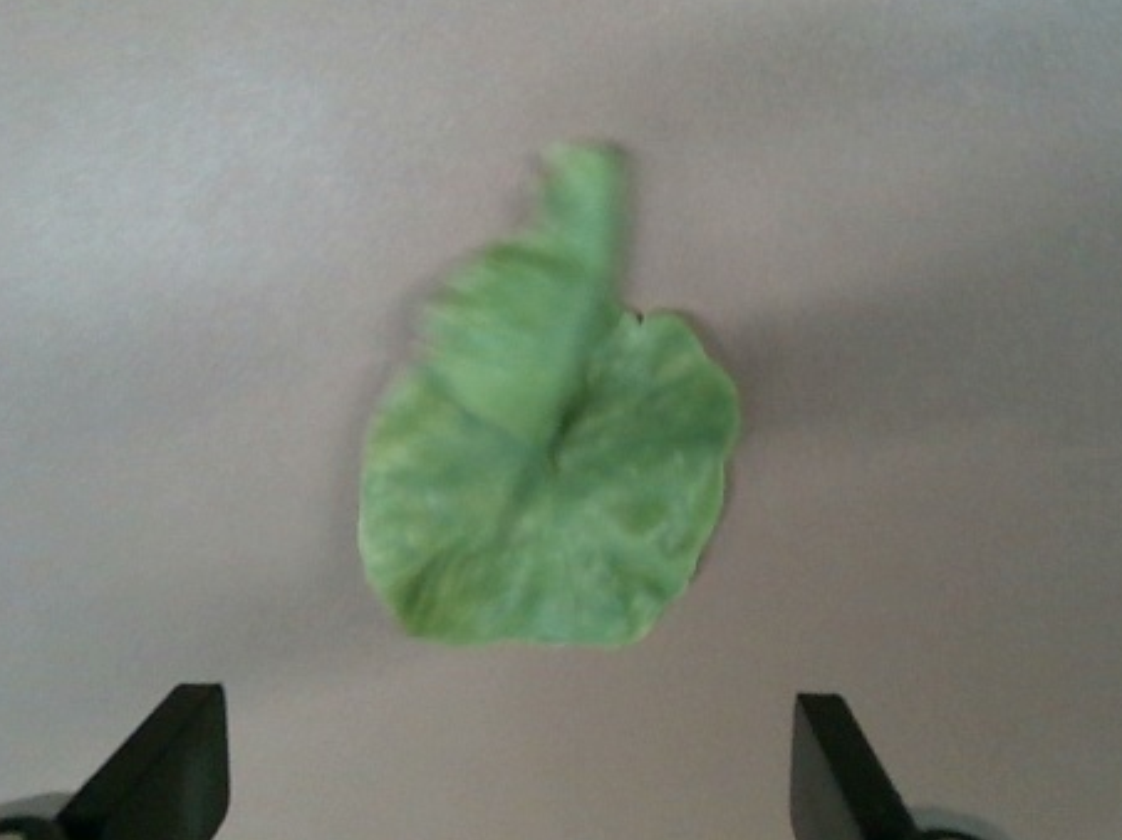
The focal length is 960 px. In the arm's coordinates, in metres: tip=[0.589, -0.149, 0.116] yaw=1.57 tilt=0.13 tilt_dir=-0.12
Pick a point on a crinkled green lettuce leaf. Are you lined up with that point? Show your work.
Crinkled green lettuce leaf: at (551, 447)
Where the gripper would land: (542, 503)
Gap right in the image ≈ 0.003 m
Gap up in the image ≈ 0.017 m
Image right, in the arm's axes = (cos(yaw), sin(yaw)) = (cos(1.57), sin(1.57)) = (0.001, 1.000)
Image up, in the arm's axes = (-sin(yaw), cos(yaw)) = (-1.000, 0.001)
Move = gap right × image right + gap up × image up = 0.003 × (0.001, 1.000) + 0.017 × (-1.000, 0.001) = (-0.017, 0.003) m
Target = tip + move = (0.589, -0.149) + (-0.017, 0.003) = (0.572, -0.146) m
Distance to move = √((-0.017)² + 0.003²) = 0.017 m
Lined up (within 0.02 m)? 0.017 < 0.02, so yes
